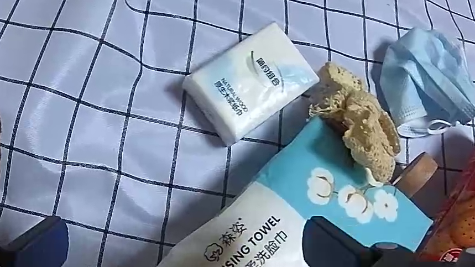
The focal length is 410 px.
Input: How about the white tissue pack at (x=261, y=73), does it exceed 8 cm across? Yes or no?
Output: no
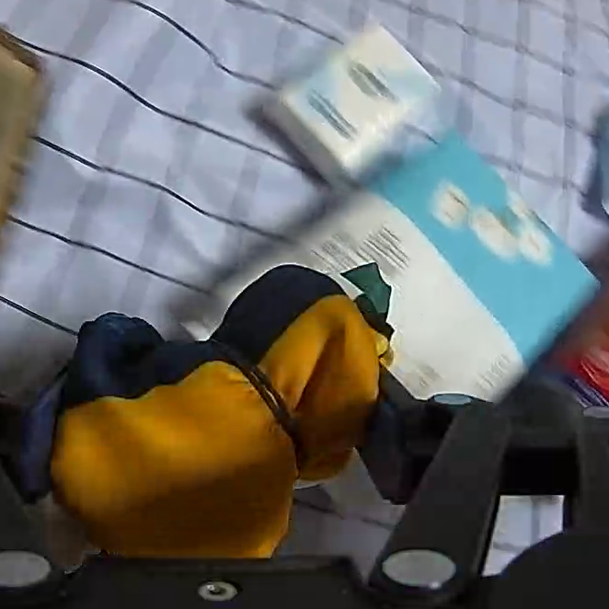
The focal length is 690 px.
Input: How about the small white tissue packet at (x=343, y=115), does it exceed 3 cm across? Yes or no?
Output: yes
